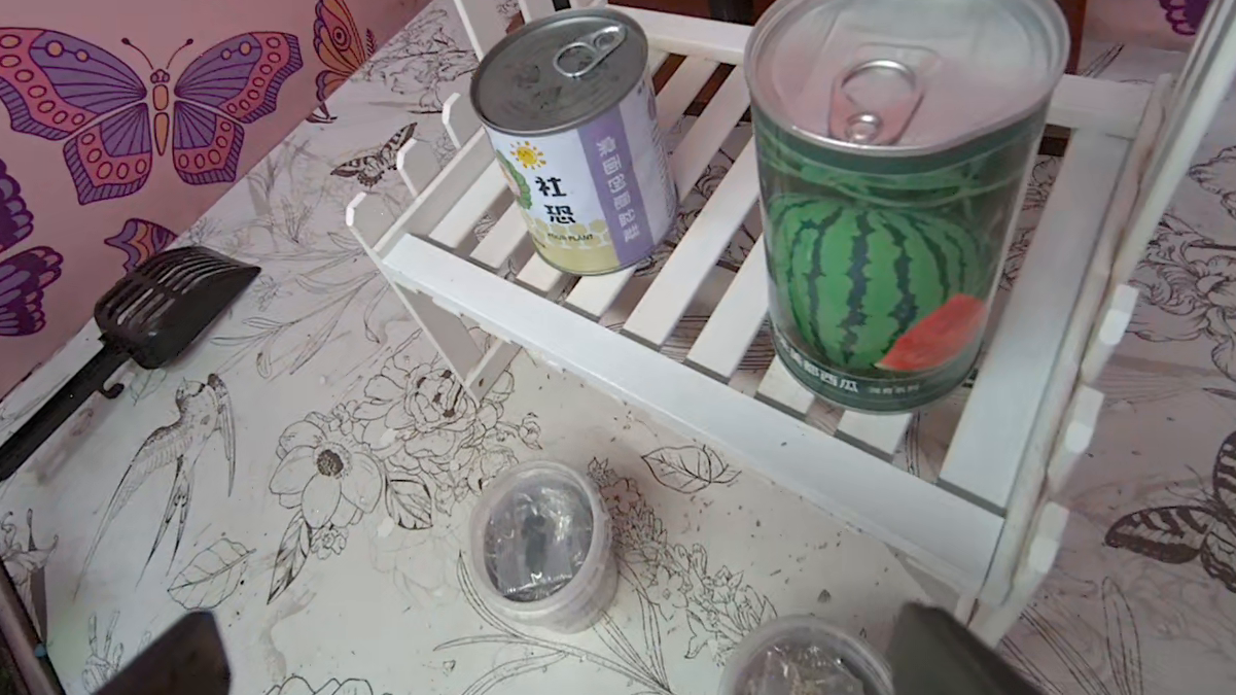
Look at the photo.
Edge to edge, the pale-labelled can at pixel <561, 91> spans 7 cm.
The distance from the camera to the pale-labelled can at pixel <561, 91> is 28 cm.
